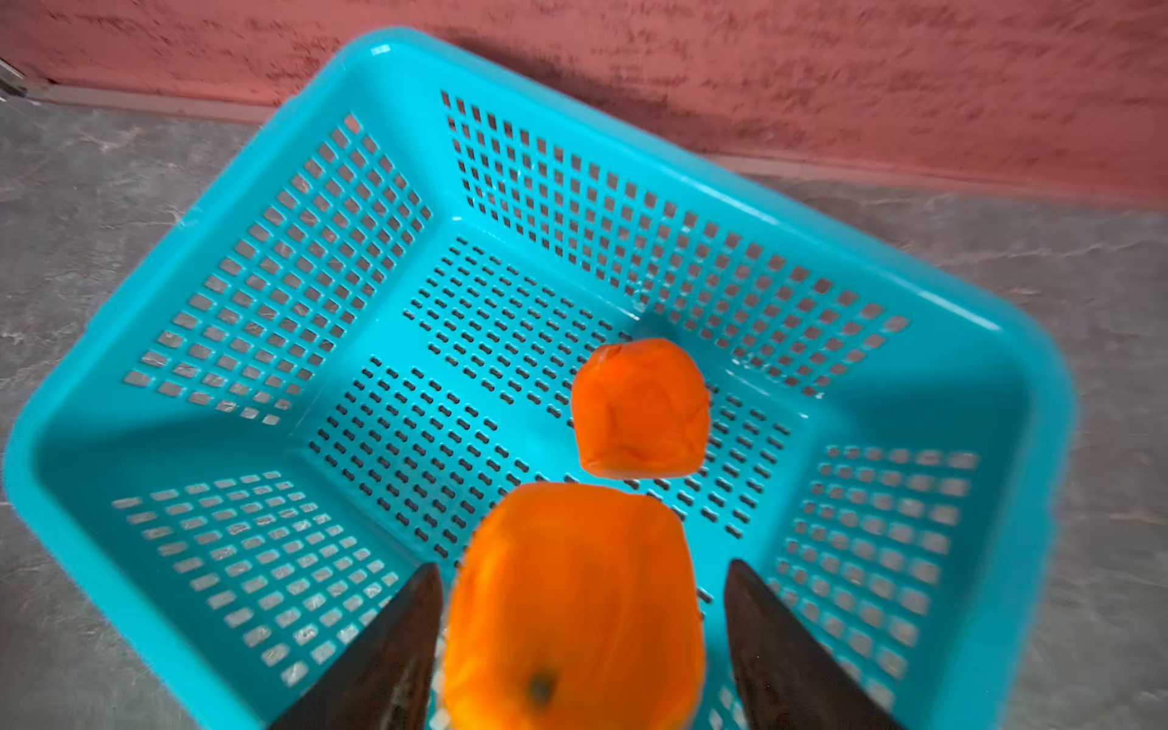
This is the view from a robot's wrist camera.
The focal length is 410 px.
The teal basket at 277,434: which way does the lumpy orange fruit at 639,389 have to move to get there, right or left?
left
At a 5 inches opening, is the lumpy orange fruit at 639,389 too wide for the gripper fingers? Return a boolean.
False
